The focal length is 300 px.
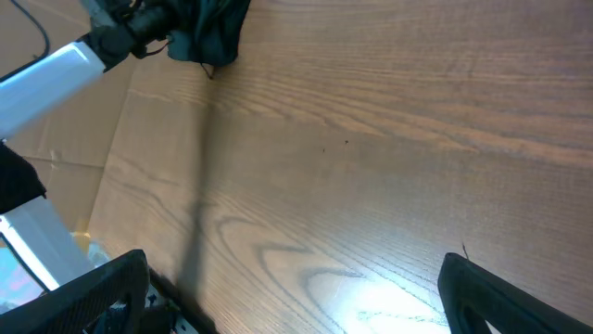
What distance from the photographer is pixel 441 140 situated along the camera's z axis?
350 millimetres

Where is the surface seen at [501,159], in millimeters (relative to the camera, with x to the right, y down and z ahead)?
(216, -7, 310)

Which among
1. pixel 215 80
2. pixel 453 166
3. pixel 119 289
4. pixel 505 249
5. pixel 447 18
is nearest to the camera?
pixel 119 289

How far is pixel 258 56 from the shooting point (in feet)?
1.894

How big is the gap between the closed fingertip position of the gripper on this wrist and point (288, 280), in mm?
373

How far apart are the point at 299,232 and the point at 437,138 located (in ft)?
0.745

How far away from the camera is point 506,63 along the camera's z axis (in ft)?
1.059

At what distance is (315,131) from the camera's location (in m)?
0.462

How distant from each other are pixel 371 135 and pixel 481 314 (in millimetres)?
342

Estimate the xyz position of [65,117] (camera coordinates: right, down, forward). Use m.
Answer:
(-0.642, -0.136, 0.837)

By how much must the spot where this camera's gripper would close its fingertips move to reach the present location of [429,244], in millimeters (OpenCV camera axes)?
(153, 54, 242)

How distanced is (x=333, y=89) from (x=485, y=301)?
1.348 feet

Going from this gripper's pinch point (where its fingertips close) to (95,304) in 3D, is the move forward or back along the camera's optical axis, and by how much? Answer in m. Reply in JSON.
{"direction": "back", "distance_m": 0.023}

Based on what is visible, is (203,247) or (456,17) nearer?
(456,17)

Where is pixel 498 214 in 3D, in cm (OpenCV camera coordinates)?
(20.9, 5.0, 30.3)

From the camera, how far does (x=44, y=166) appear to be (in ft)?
2.727

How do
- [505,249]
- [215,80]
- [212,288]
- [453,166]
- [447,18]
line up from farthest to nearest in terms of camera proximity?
[215,80] > [212,288] > [447,18] > [453,166] > [505,249]

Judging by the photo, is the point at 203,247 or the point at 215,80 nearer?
the point at 203,247

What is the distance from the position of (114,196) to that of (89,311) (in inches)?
35.87

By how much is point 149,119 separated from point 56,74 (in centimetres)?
39.6

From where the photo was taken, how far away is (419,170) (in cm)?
35.8

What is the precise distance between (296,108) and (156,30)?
0.301 m

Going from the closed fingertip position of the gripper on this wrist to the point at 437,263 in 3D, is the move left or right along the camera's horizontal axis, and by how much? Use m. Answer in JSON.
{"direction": "right", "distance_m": 0.159}

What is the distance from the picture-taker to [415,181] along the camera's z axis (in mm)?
359

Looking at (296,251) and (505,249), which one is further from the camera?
(296,251)

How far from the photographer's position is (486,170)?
316mm

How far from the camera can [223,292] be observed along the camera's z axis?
52.0cm
